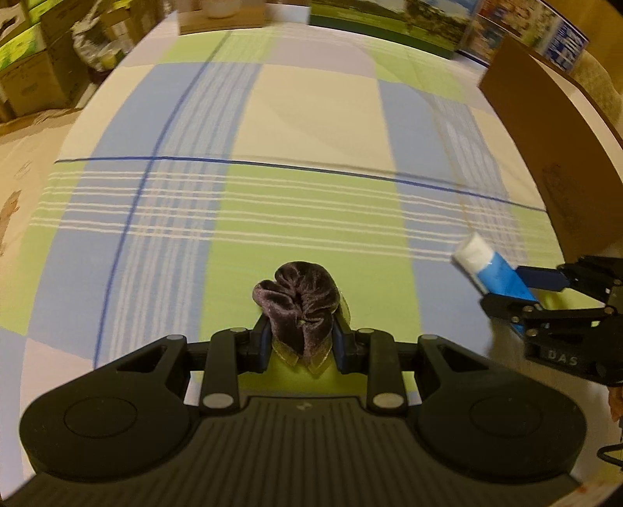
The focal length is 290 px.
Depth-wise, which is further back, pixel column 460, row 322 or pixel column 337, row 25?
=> pixel column 337, row 25
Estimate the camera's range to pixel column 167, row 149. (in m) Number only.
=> 0.230
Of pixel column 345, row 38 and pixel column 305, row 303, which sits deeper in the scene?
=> pixel column 345, row 38
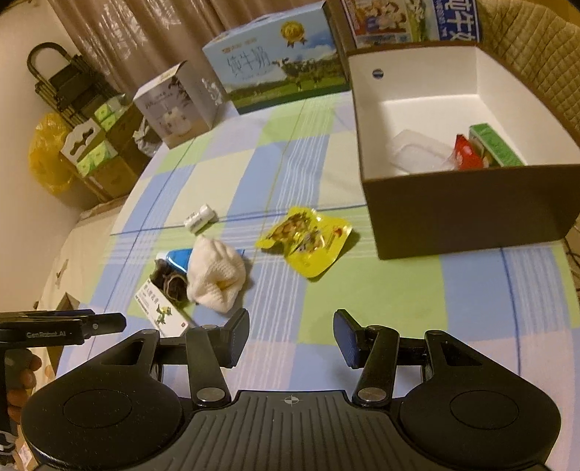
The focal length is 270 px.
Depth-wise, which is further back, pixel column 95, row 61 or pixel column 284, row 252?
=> pixel column 95, row 61
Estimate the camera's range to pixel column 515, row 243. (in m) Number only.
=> 0.223
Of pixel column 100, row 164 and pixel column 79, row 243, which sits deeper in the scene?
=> pixel column 79, row 243
